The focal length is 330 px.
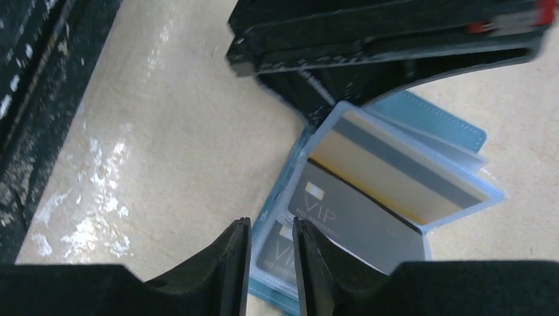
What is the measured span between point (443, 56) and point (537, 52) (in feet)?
0.09

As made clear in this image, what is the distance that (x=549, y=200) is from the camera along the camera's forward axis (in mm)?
234

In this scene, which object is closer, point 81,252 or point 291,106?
point 291,106

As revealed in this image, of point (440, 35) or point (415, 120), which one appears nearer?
point (440, 35)

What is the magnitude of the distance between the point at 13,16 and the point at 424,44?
227 mm

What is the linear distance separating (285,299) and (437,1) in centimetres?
17.2

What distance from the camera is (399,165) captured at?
17.5cm

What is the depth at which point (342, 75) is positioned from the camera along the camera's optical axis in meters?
0.14

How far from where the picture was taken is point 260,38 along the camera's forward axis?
10.5 centimetres

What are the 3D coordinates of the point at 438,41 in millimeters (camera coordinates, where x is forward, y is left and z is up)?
(97, -48, 35)

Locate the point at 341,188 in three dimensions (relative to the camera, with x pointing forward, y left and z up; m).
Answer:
(0.199, -0.038, -0.018)

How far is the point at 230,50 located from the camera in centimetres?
11.0

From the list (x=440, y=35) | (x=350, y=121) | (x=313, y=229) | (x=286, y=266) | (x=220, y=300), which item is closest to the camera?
(x=220, y=300)

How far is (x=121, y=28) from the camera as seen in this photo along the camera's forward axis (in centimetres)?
20.1

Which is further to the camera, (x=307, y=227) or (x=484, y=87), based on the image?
(x=484, y=87)

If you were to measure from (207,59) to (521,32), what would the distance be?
0.17 metres

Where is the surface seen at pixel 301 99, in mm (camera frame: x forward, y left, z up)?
(161, -10, 29)

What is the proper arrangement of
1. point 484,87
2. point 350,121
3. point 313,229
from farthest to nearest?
1. point 484,87
2. point 350,121
3. point 313,229

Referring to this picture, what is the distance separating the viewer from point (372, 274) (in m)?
0.08

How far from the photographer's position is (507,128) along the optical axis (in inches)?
9.11

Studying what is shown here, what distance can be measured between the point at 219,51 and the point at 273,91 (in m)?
0.08

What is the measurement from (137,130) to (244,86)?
0.235 feet

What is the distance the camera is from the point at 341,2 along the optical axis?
0.09 m
